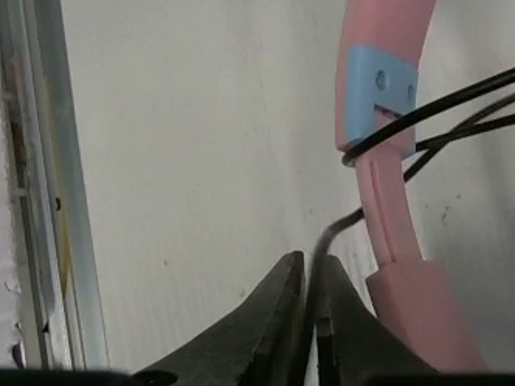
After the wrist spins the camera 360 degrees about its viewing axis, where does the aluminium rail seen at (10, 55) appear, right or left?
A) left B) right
A)
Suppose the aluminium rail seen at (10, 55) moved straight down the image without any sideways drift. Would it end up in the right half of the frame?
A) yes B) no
B)
